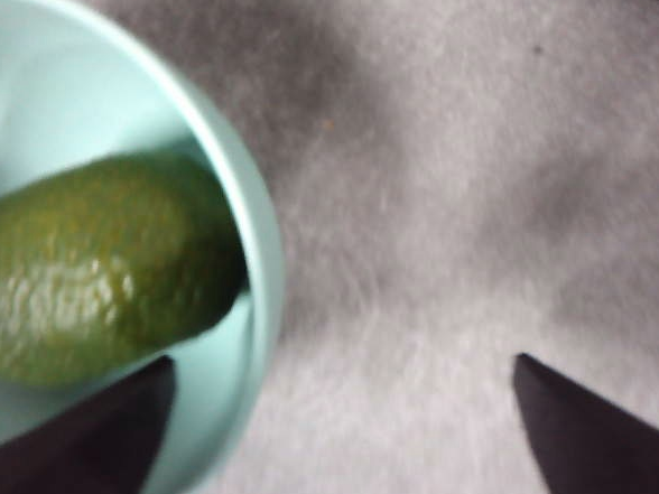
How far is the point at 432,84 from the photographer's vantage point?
13.3cm

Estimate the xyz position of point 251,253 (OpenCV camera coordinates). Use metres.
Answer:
(-0.013, 0.001, 0.084)

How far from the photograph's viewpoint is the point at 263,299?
8.7 centimetres

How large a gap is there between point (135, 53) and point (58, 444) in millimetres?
63

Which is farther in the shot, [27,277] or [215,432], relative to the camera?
[215,432]

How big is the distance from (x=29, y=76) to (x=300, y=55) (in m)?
0.067

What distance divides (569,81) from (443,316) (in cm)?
6.9

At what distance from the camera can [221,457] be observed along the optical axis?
3.89 inches

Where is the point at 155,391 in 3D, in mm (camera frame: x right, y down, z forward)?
(-38, 32, 112)

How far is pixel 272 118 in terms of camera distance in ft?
0.471

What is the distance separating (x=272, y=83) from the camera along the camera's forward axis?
14.2cm

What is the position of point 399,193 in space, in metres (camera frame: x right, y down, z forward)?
(0.019, -0.015, 0.139)

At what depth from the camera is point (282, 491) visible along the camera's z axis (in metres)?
0.165

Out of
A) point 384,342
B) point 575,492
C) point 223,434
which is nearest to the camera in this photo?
point 575,492

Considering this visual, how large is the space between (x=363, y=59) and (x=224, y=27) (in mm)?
40

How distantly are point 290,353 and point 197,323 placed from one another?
49 millimetres

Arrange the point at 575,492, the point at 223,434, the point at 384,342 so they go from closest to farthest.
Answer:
the point at 575,492, the point at 223,434, the point at 384,342

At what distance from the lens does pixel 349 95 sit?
13.8 cm

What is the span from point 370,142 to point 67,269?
80 millimetres

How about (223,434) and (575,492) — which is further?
(223,434)

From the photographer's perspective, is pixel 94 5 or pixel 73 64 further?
pixel 94 5

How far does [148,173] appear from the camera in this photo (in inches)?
4.32

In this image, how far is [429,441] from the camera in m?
0.151
